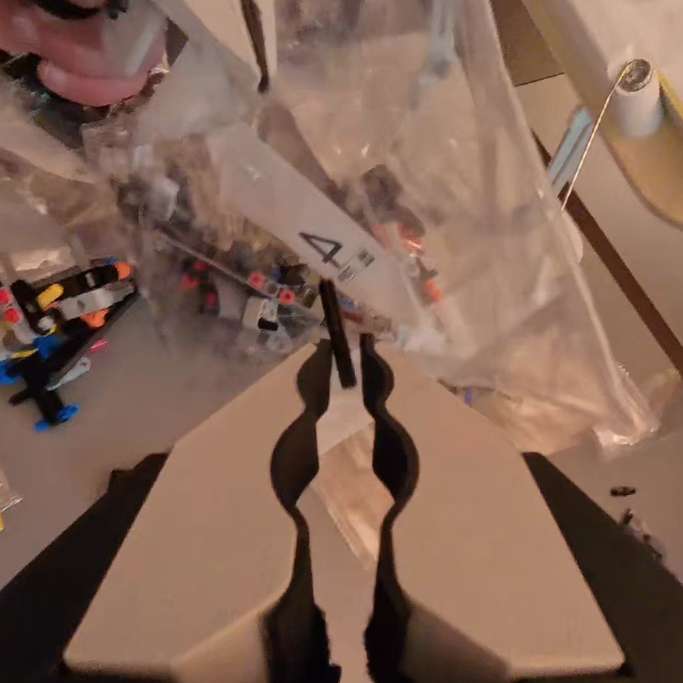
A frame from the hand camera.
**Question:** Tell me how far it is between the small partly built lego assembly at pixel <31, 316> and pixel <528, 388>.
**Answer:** 27.1cm

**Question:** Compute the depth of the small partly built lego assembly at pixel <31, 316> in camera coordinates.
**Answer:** 23.0cm

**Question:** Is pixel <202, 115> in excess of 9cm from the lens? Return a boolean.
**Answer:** true

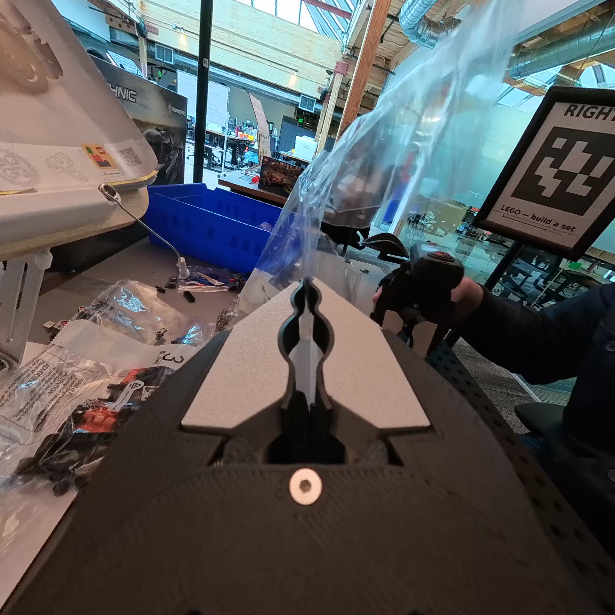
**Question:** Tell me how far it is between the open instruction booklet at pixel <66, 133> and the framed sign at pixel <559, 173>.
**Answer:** 86.8cm

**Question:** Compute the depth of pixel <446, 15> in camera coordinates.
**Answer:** 362.2cm

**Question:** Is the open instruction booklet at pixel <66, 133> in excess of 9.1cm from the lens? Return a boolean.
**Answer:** true

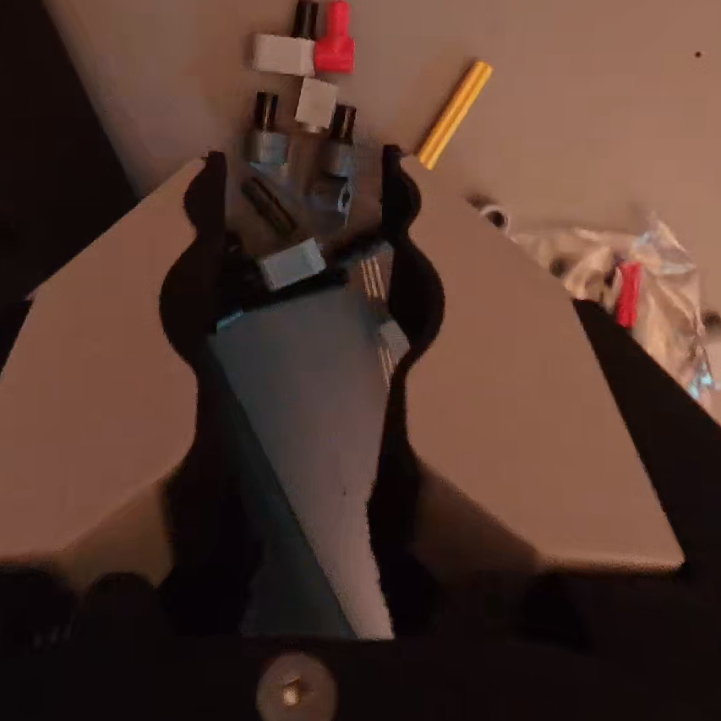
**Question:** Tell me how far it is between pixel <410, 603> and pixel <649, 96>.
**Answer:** 13.8cm

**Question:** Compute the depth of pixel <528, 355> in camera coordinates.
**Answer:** 8.8cm

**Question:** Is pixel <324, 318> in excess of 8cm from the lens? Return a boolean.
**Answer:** true

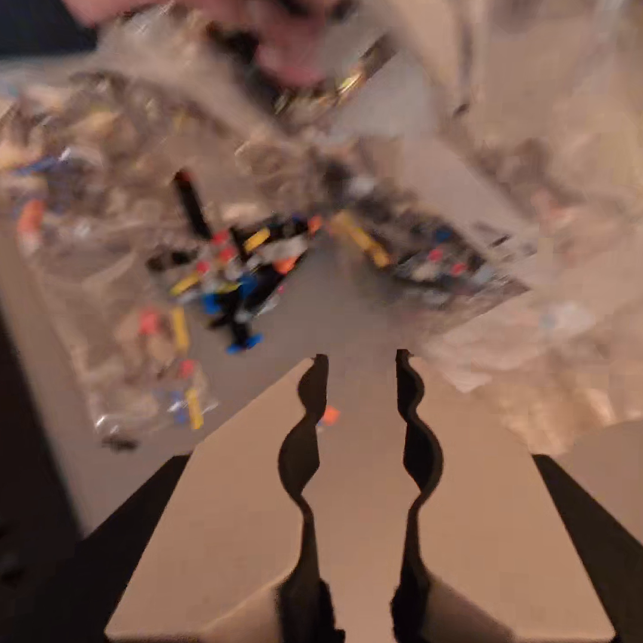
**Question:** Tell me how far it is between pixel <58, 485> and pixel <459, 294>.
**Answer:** 25.6cm

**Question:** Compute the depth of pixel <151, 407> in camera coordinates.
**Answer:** 27.2cm

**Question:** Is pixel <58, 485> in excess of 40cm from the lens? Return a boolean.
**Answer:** false

